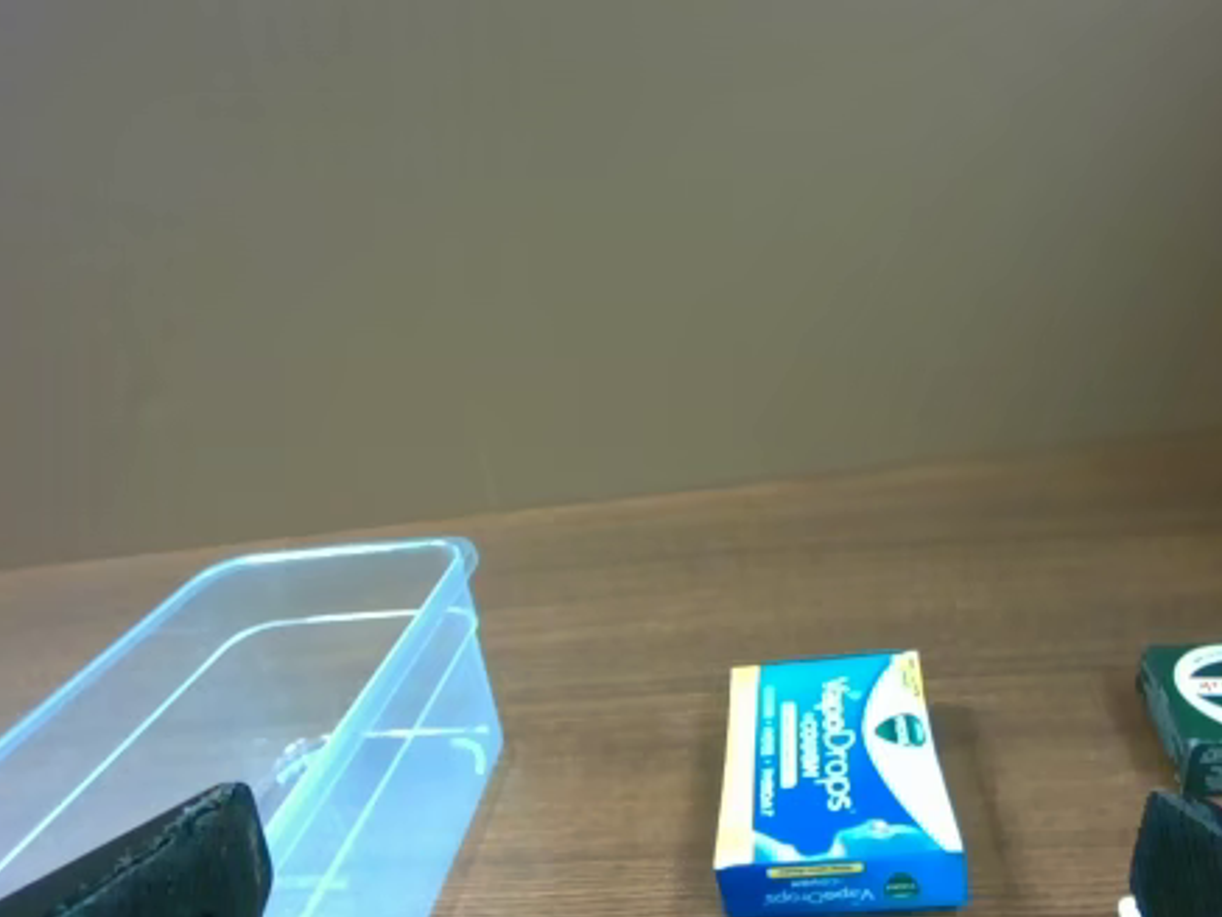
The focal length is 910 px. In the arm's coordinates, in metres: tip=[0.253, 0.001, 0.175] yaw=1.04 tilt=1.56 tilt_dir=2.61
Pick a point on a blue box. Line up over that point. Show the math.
Blue box: at (840, 840)
Going straight down, the gripper lands: below the image
Error right in the image ≈ 0.015 m
Error up in the image ≈ 0.149 m
Image right, in the arm's axes = (cos(yaw), sin(yaw)) = (cos(1.04), sin(1.04)) = (0.506, 0.862)
Image up, in the arm's axes = (-sin(yaw), cos(yaw)) = (-0.862, 0.506)
Move = error right · image right + error up · image up = 0.015 · (0.506, 0.862) + 0.149 · (-0.862, 0.506) = (-0.121, 0.088) m
Goal = tip + move = (0.253, 0.001) + (-0.121, 0.088) = (0.132, 0.089) m
Length of the move = √((-0.121)² + 0.088²) = 0.150 m
Lined up already (within 0.02 m)? 0.150 ≥ 0.02, so no
